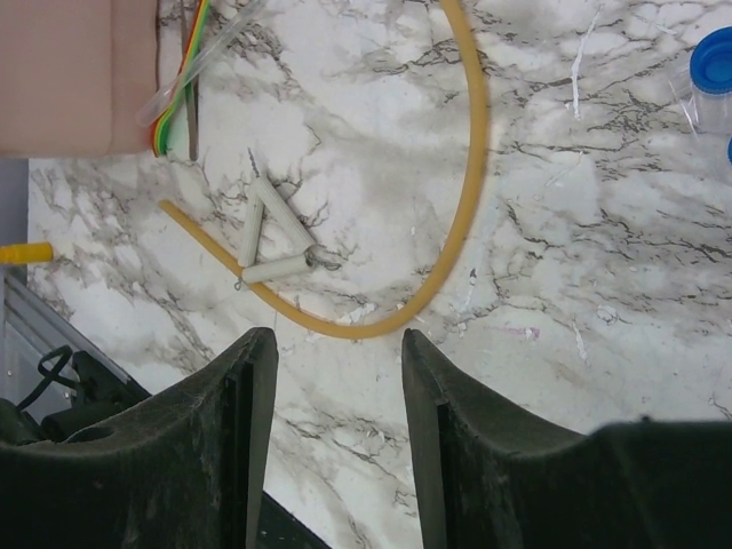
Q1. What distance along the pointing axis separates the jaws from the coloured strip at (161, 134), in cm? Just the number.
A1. 23.6

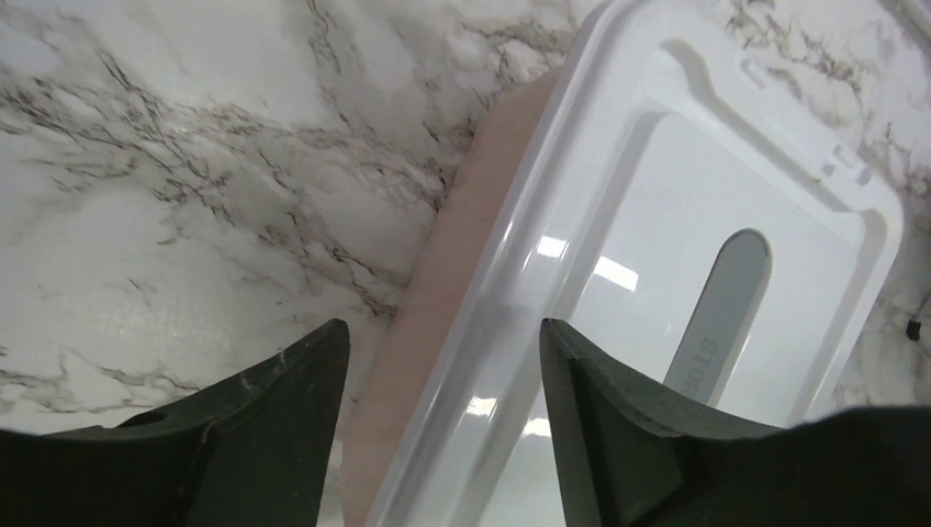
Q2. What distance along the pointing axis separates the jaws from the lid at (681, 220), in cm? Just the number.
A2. 4.8

